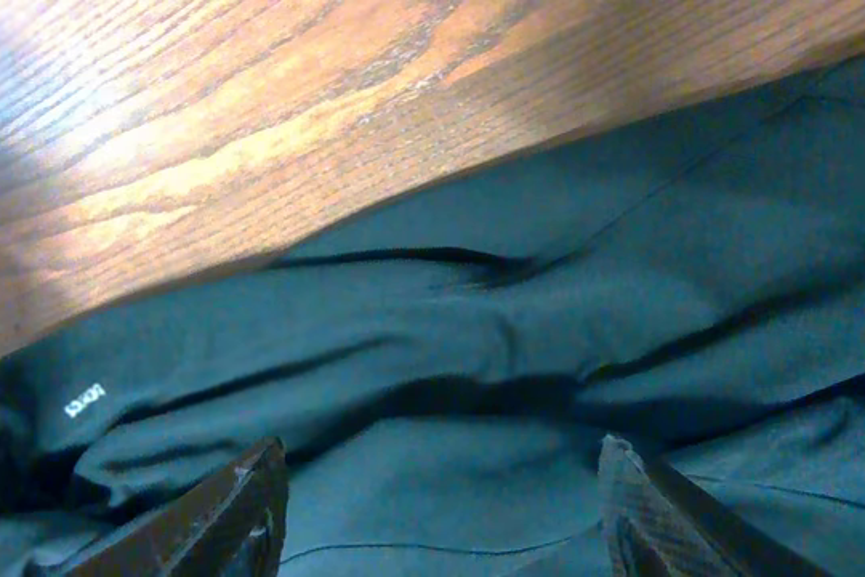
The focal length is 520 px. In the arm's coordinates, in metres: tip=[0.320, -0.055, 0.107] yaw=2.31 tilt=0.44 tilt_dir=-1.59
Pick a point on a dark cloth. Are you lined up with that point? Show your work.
Dark cloth: at (673, 286)
Going straight down, the gripper lands at: (537, 338)
Error right in the picture ≈ 0.048 m
Error up in the picture ≈ 0.023 m
Picture right, in the arm's axes = (cos(yaw), sin(yaw)) = (cos(2.31), sin(2.31)) = (-0.674, 0.739)
Picture up, in the arm's axes = (-sin(yaw), cos(yaw)) = (-0.739, -0.674)
Move = error right × picture right + error up × picture up = 0.048 × (-0.674, 0.739) + 0.023 × (-0.739, -0.674) = (-0.049, 0.020) m
Goal = tip + move = (0.320, -0.055) + (-0.049, 0.020) = (0.271, -0.035) m
Length of the move = √((-0.049)² + 0.020²) = 0.053 m
Lined up (within 0.02 m)? 0.053 ≥ 0.02, so no
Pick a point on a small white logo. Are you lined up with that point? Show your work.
Small white logo: at (96, 391)
Going straight down, the gripper lands at: (537, 338)
Error right in the picture ≈ -0.245 m
Error up in the picture ≈ -0.051 m
Picture right, in the arm's axes = (cos(yaw), sin(yaw)) = (cos(2.31), sin(2.31)) = (-0.674, 0.739)
Picture up, in the arm's axes = (-sin(yaw), cos(yaw)) = (-0.739, -0.674)
Move = error right × picture right + error up × picture up = -0.245 × (-0.674, 0.739) + (-0.051) × (-0.739, -0.674) = (0.203, -0.147) m
Goal = tip + move = (0.320, -0.055) + (0.203, -0.147) = (0.523, -0.202) m
Length of the move = √(0.203² + (-0.147)²) = 0.251 m
Lined up (within 0.02 m)? 0.251 ≥ 0.02, so no
